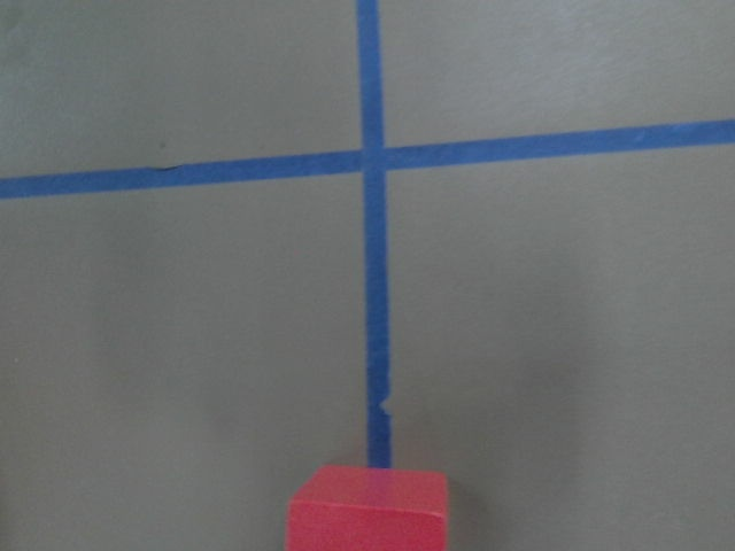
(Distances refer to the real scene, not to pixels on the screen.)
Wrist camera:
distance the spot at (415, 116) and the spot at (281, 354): 0.118 m
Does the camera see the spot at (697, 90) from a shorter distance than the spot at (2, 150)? Yes
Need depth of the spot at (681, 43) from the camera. 0.220 m
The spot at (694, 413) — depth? 0.203 m
